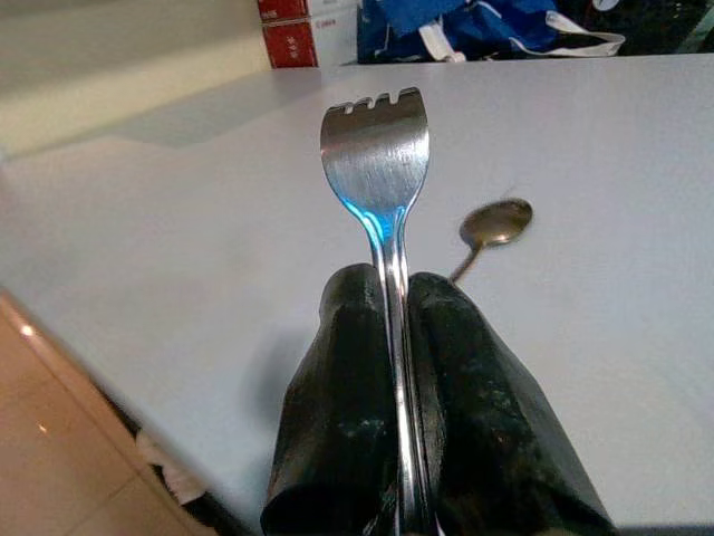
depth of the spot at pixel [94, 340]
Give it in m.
0.25 m.
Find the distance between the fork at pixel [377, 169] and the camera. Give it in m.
0.12 m.
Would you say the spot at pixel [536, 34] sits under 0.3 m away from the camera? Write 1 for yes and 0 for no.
0
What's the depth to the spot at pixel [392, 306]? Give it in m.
0.10 m.
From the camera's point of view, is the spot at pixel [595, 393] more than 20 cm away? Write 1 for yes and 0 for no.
0
